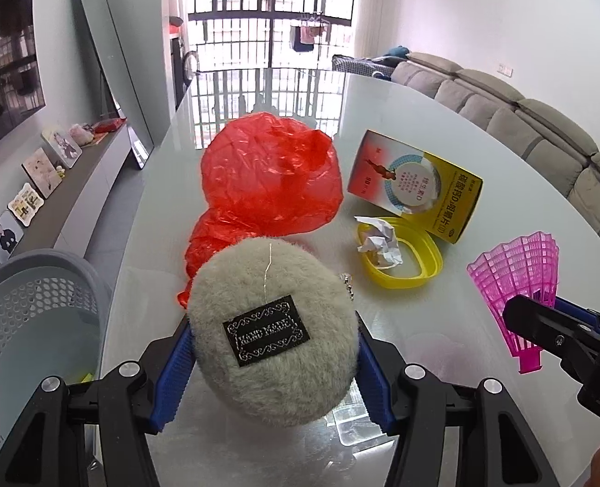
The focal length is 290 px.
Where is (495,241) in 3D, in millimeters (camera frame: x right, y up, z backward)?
(236, 2, -282)

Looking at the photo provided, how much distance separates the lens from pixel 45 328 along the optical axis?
0.821 ft

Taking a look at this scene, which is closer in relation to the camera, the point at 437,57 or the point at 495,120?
the point at 495,120

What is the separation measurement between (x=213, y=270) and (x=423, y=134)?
0.558 meters

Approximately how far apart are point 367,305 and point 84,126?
1655 millimetres

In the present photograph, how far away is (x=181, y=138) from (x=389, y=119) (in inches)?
16.74

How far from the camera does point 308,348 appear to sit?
83mm

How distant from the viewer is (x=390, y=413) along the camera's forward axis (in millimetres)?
64

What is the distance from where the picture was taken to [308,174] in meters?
0.181

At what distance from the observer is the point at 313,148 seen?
181 millimetres

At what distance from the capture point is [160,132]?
78.72 inches

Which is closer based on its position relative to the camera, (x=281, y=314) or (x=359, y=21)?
(x=281, y=314)

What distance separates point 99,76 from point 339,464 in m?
2.311

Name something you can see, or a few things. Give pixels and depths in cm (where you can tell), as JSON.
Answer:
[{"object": "grey sofa", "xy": [550, 132]}, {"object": "yellow box", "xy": [416, 185], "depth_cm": 23.4}, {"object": "crumpled red plastic bag", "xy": [267, 178], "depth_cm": 17.3}, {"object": "crumpled paper ball", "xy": [378, 240], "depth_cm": 20.5}, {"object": "grey perforated basket", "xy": [22, 327]}, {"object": "leaning mirror", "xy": [110, 68]}]

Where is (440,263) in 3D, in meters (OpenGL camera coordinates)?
(0.117, -0.017, -0.215)

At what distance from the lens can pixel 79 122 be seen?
1.225 metres

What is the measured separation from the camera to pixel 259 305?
8.6 cm

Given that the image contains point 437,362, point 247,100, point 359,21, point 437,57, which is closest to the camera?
point 437,362
